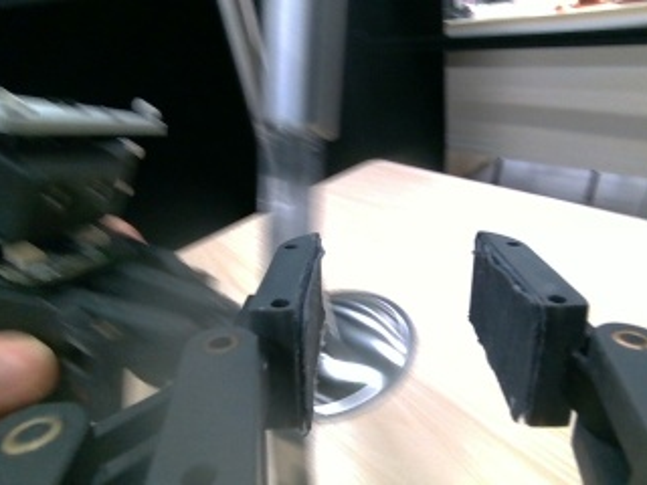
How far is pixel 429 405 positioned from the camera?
29.7cm

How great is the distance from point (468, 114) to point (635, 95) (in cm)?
55.8

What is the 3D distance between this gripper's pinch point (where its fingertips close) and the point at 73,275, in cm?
11.9

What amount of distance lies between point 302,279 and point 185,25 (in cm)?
82.6

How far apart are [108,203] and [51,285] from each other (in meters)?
0.048

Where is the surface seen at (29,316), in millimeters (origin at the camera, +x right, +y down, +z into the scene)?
(-89, 22, 140)

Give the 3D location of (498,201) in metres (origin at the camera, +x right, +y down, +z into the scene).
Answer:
(0.215, -0.051, 0.523)

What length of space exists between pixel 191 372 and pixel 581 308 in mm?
61

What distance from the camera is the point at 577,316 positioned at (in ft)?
0.224

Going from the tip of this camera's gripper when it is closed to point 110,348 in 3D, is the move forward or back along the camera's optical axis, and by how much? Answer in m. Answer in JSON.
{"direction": "forward", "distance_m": 0.025}

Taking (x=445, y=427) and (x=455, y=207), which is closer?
(x=445, y=427)

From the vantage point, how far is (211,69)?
2.702ft

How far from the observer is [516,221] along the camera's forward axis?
47.6 centimetres

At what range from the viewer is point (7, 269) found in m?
0.154

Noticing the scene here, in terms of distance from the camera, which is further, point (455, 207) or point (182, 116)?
point (182, 116)

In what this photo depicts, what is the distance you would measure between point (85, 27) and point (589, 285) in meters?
0.757

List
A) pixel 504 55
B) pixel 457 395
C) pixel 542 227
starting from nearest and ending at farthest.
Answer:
pixel 457 395 → pixel 542 227 → pixel 504 55

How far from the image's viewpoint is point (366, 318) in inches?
14.98

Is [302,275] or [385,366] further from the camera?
[385,366]

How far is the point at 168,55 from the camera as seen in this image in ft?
2.526

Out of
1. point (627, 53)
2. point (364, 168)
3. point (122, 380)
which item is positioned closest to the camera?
point (122, 380)

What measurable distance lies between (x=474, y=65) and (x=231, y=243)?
127.2cm

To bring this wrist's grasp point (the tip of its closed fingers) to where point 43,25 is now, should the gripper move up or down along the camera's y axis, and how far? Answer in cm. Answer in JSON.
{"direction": "up", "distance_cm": 31.4}

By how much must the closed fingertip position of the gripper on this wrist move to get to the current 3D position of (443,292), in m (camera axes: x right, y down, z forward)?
(0.093, 0.039, 0.287)

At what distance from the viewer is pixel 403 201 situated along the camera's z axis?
0.578 m

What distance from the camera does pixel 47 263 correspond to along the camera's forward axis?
0.162m

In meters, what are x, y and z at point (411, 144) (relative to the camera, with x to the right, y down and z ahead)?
(0.239, -0.265, 1.170)
